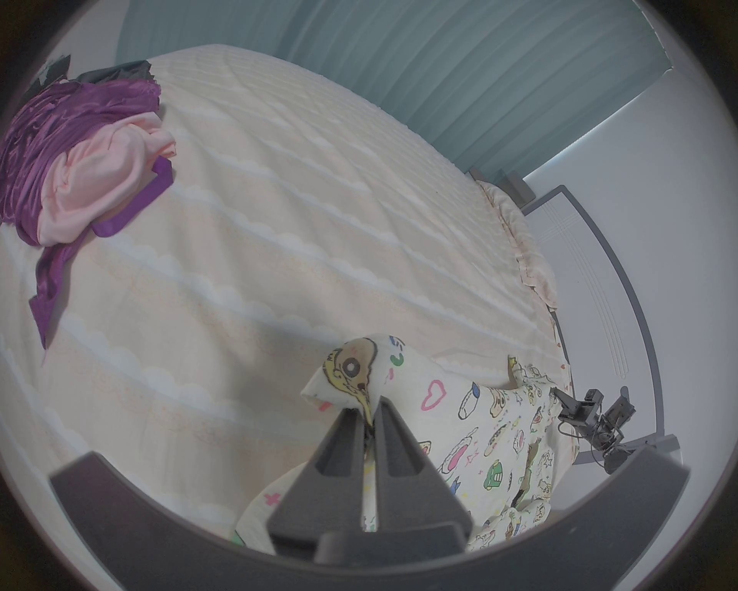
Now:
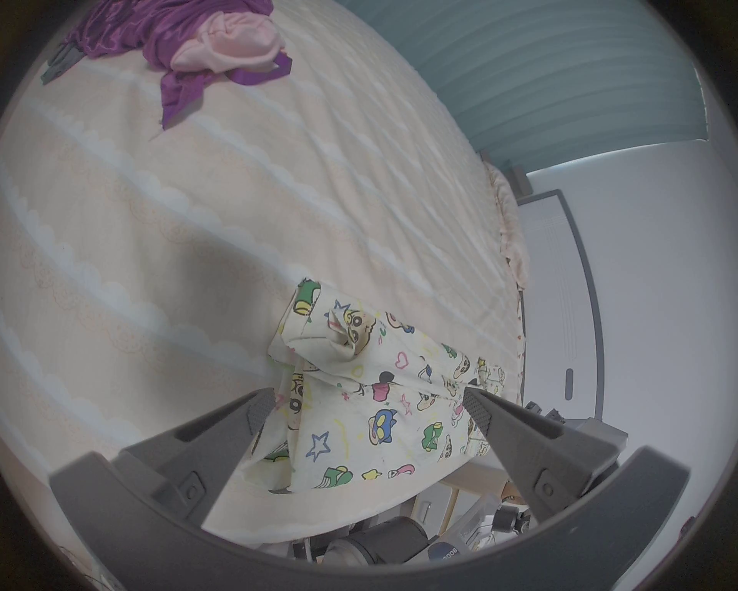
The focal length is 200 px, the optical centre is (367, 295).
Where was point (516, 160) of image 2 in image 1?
[508, 167]
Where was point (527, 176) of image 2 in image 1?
[524, 180]
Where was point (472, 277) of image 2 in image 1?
[496, 352]
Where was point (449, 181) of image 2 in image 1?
[442, 232]
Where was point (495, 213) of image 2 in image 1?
[504, 237]
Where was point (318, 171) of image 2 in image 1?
[205, 352]
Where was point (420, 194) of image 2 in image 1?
[399, 284]
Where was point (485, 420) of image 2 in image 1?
on the gripper
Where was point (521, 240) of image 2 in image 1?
[541, 259]
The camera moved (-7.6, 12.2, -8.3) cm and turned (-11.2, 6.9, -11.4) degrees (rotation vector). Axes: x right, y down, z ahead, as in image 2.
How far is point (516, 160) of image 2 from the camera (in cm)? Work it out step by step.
Match in image 1: (508, 167)
Lens distortion: too large to triangulate
Depth ≈ 118.3 cm
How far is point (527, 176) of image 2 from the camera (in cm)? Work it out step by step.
Match in image 1: (524, 180)
Lens distortion: too large to triangulate
Depth ≈ 119.1 cm
